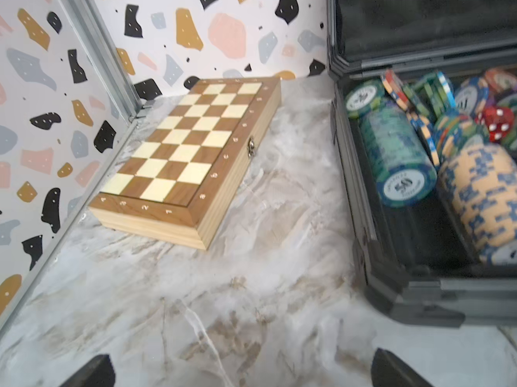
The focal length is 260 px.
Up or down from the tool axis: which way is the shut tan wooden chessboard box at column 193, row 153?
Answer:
up
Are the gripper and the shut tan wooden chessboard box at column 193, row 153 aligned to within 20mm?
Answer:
no
